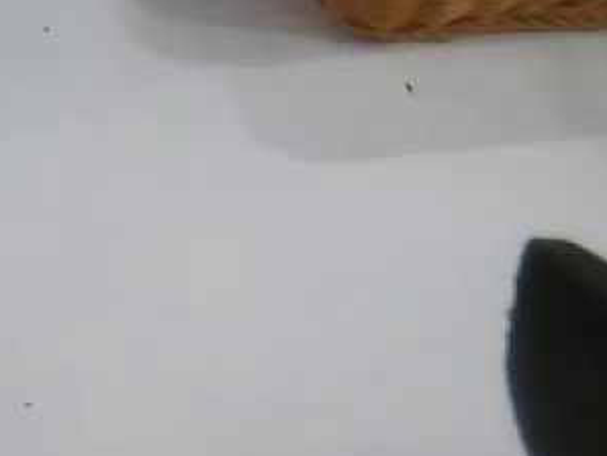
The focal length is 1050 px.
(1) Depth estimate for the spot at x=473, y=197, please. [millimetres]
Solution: Looks like 401 millimetres.
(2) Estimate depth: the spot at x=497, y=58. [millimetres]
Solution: About 437 millimetres from the camera.
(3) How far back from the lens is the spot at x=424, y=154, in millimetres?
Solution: 408 millimetres or so.
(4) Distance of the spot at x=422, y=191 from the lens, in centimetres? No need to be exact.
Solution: 40 centimetres, roughly.
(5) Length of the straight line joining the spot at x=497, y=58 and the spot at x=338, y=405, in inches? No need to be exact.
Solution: Roughly 7 inches in a straight line.
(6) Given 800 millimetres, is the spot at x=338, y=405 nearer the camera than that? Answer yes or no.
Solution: Yes
